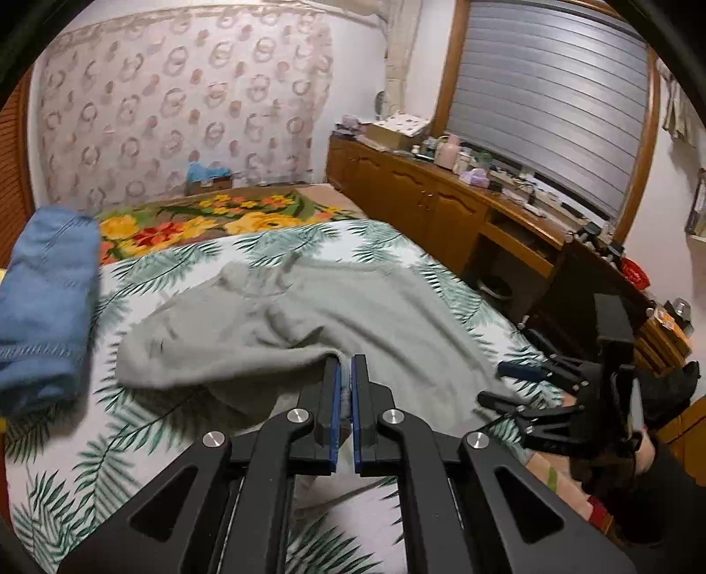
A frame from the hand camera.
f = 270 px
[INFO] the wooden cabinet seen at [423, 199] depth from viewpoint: 58 inches.
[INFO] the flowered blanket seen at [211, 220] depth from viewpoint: 40 inches.
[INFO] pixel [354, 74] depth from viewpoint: 68 inches.
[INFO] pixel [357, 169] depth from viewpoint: 74 inches.
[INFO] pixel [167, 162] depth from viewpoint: 57 inches.
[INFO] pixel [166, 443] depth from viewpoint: 6 inches.
